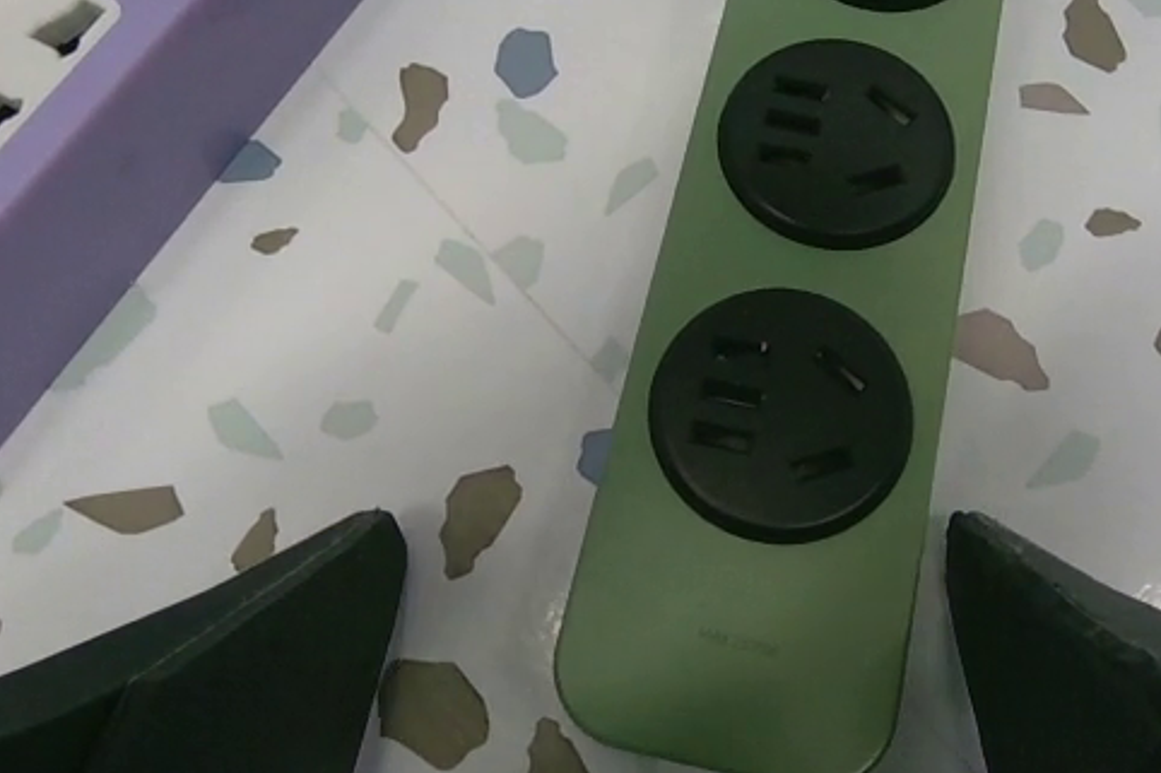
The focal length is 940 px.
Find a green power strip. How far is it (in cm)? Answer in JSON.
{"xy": [738, 622], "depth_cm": 12.3}
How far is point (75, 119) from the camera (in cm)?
14.1
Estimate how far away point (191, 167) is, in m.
0.164
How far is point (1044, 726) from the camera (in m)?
0.105
